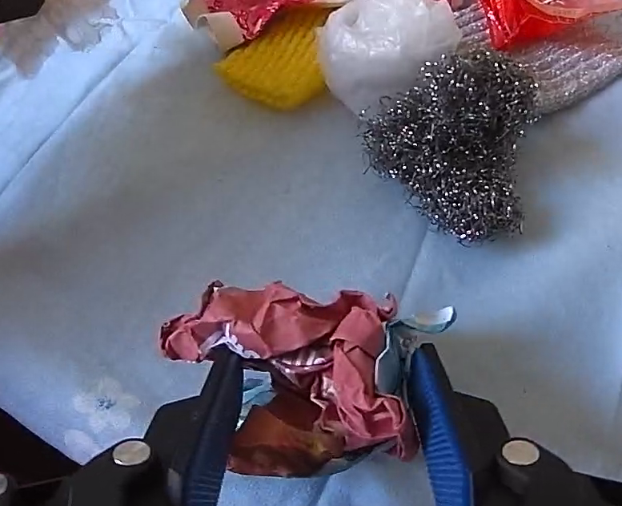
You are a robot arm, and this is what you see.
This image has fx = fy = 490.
The z-distance from the camera to the spot at [323, 376] is 0.111 m.
The depth gap between the spot at [150, 459] and the farther spot at [218, 64] is 0.152 m.
The distance separating the spot at [547, 70] and the spot at [435, 276] is roughly 0.127 m.
In this image, the depth of the spot at [395, 147] is roughly 0.175 m.
The spot at [603, 408] appears at a camera distance of 0.138 m.
The spot at [547, 70] is at a depth of 0.211 m.
In the real scene, the spot at [395, 147] and the spot at [218, 64] are separated by 0.107 m, point to point.
